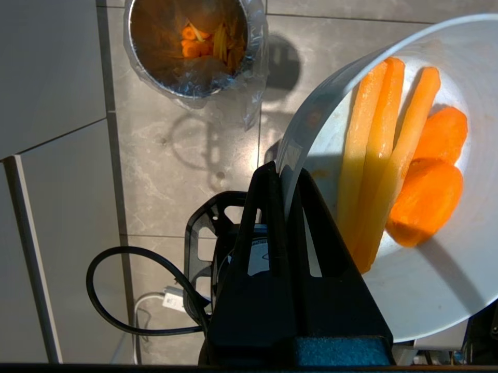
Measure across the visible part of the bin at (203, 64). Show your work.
True size ≈ 22.4 cm
Opposite edges: (130, 64), (267, 64)
Apparent size = 267 - 130 = 137 px
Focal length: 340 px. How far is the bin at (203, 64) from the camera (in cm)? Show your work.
Distance from the camera = focal length · true size / apparent size = 340 · 22.4 / 137 = 55.6 cm
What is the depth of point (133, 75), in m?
0.821
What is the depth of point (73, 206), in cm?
63.9
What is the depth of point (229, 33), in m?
0.692
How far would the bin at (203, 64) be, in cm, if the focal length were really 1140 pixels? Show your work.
Distance from the camera = focal length · true size / apparent size = 1140 · 22.4 / 137 = 186.4 cm
